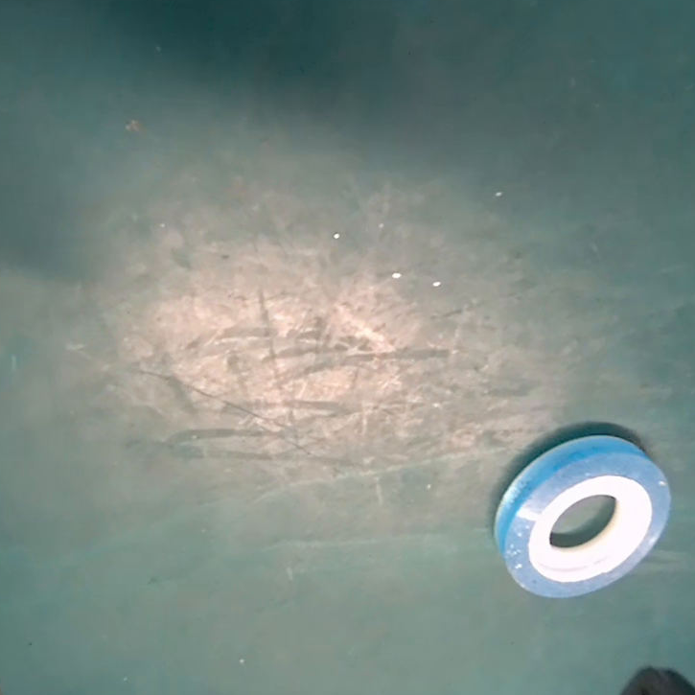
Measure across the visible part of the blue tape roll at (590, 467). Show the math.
True size ≈ 5.4 cm
Edges: (516, 581), (644, 453)
Size in the image = √((644 − 516)² + (581 − 453)²) = 181 px
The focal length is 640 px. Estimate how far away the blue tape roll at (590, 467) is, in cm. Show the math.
Distance = focal length × true size ÷ size in the image = 640 × 5.4 ÷ 181 = 19.1 cm
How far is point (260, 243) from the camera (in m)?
0.15
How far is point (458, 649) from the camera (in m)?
0.23
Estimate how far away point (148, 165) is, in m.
0.14
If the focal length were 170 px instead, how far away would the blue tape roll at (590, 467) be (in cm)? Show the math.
Distance = focal length × true size ÷ size in the image = 170 × 5.4 ÷ 181 = 5.1 cm
